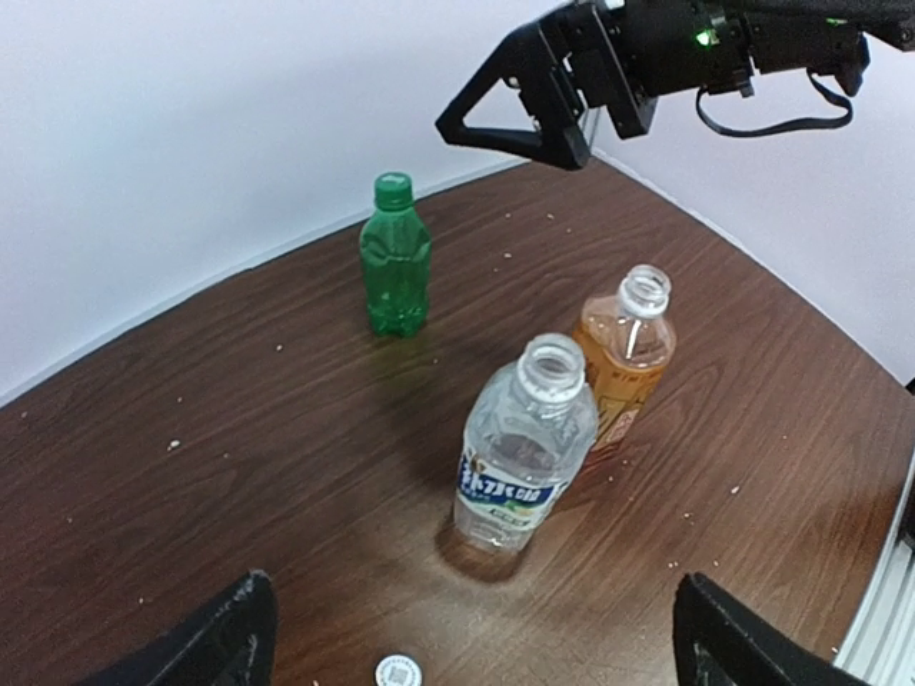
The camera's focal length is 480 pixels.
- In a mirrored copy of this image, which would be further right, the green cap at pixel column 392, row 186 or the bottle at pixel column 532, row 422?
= the green cap
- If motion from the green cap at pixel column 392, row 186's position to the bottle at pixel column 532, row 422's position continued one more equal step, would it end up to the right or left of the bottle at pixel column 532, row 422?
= right
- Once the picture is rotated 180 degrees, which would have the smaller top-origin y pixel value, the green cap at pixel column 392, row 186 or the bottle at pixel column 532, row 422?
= the bottle
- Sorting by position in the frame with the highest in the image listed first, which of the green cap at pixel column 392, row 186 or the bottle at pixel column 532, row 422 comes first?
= the green cap
